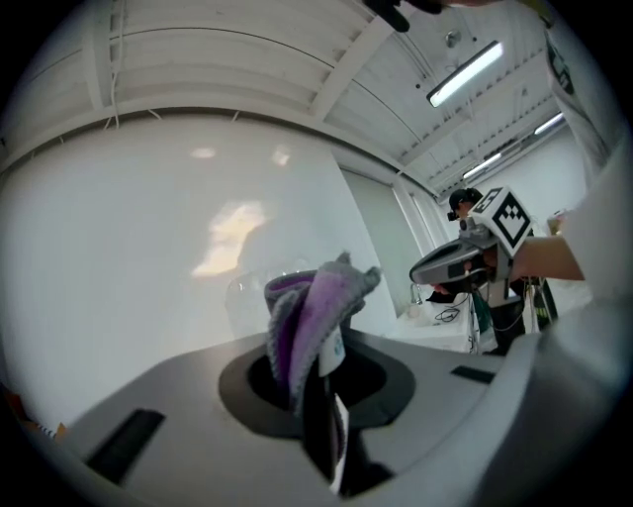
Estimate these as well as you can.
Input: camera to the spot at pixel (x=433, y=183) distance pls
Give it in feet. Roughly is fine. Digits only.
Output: 9
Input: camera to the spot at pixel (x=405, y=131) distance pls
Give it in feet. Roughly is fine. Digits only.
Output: 5
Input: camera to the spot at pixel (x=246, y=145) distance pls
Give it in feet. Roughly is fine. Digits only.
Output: 3
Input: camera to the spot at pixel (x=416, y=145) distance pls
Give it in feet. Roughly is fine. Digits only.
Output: 6
